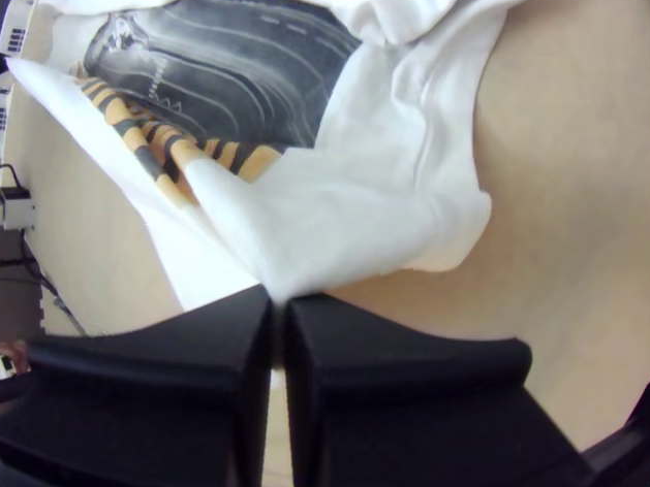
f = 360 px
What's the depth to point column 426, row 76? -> About 6 inches from the camera.
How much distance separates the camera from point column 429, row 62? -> 6 inches from the camera.
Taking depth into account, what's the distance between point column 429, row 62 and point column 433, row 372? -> About 6 inches apart.
